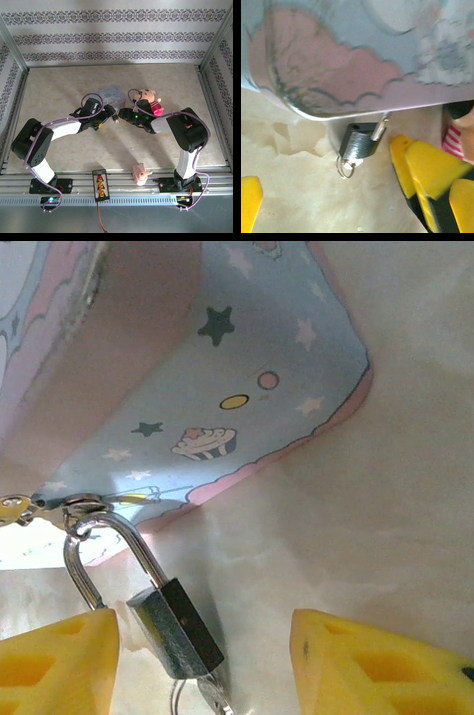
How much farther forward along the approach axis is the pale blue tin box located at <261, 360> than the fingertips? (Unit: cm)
0.8
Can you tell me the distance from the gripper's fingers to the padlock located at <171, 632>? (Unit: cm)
2.7
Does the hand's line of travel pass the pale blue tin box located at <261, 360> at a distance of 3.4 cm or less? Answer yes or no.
No
